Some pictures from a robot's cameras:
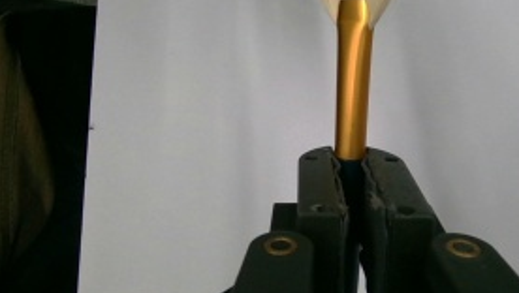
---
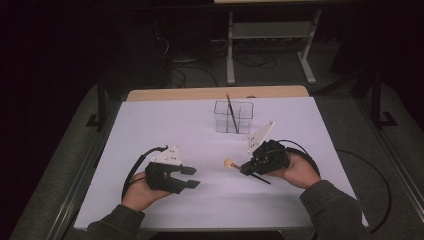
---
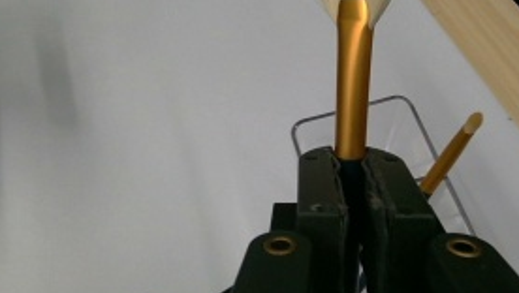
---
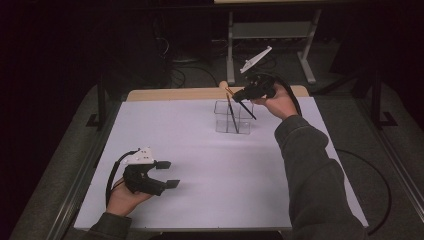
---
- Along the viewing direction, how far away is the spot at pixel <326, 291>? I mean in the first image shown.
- Depth: 7.6 centimeters.
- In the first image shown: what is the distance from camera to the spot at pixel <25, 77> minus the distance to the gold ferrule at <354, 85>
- by 27.4 centimeters
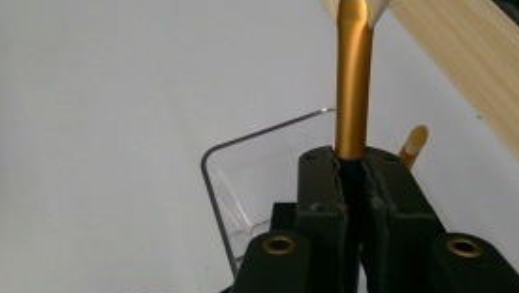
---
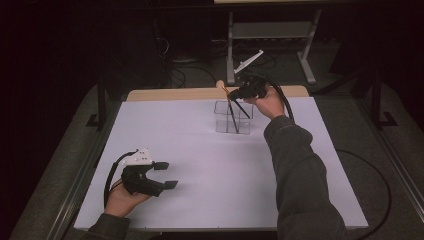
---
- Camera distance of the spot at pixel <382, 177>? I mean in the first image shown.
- It's roughly 8.7 centimeters from the lens.
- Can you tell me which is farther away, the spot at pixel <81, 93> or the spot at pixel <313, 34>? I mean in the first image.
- The spot at pixel <81, 93> is the farther one.
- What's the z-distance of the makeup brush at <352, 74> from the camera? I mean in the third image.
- Maybe 9.0 centimeters.
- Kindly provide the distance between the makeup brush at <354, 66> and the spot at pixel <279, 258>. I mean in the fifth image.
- Looks like 4.6 centimeters.
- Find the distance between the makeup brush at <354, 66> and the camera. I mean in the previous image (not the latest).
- The depth is 9.0 centimeters.
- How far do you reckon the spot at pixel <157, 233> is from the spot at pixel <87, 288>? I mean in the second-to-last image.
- Around 4.9 centimeters, point to point.
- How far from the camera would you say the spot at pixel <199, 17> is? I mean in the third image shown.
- Estimated at 37.9 centimeters.
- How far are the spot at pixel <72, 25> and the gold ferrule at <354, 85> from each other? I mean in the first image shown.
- Close to 36.9 centimeters.
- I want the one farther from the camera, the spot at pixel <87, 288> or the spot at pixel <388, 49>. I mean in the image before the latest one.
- The spot at pixel <388, 49> is the farther one.
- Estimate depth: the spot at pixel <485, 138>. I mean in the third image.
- I'd say 29.4 centimeters.
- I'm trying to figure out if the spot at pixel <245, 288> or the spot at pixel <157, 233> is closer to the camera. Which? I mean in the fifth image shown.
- The spot at pixel <245, 288>, it seems.
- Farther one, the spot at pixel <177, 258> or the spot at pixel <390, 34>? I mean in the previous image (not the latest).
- It's the spot at pixel <390, 34>.
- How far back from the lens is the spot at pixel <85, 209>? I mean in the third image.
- It's about 30.6 centimeters away.
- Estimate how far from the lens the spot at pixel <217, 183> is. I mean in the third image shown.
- It's about 30.2 centimeters away.
